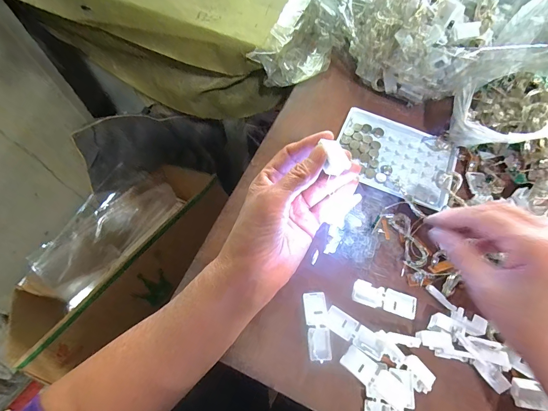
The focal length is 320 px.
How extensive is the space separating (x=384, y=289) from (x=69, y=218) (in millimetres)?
744

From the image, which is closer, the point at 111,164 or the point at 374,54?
the point at 374,54

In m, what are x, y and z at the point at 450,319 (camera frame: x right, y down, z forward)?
(0.152, 0.099, 0.278)

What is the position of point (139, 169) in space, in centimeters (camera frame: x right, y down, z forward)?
(-33.8, -9.0, 81.2)

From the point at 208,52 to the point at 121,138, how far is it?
1.541ft

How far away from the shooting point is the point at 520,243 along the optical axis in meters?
0.198

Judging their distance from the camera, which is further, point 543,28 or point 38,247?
point 38,247

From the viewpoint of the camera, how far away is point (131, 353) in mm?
235

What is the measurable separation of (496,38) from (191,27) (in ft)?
1.178

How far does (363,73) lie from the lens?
0.401 m

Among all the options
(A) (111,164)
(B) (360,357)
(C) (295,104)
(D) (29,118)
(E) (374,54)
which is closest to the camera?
(B) (360,357)

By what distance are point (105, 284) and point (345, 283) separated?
401 mm

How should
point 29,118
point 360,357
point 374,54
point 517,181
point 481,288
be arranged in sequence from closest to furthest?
point 481,288
point 360,357
point 517,181
point 374,54
point 29,118

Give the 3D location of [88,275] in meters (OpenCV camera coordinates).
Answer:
(-0.455, 0.170, 0.789)

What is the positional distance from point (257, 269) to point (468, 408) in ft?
0.684

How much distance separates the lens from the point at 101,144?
2.569 feet

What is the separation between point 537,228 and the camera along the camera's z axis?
0.199m

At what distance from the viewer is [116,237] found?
81.3 centimetres

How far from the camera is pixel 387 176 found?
1.157ft

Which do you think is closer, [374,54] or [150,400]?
[150,400]

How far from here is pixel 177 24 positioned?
413 mm

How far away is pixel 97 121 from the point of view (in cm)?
75.9

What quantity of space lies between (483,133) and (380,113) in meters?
0.119
